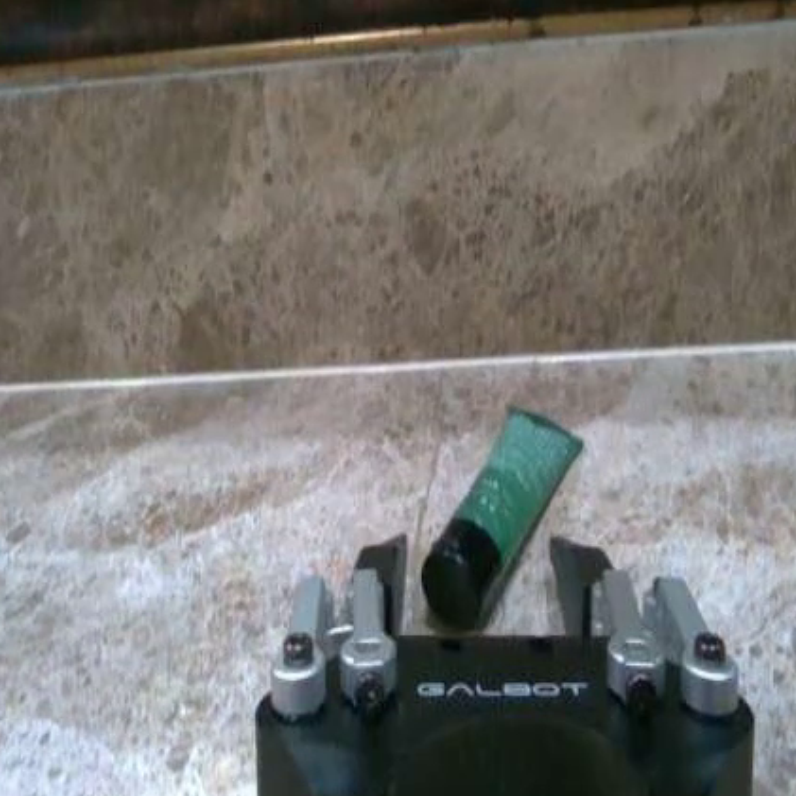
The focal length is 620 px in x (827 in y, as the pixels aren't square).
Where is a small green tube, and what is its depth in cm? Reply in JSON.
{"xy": [498, 503], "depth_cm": 22.7}
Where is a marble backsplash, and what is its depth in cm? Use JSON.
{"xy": [445, 207], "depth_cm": 30.0}
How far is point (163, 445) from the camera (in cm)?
30.0
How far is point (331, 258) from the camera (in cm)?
31.1
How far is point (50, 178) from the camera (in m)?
0.30
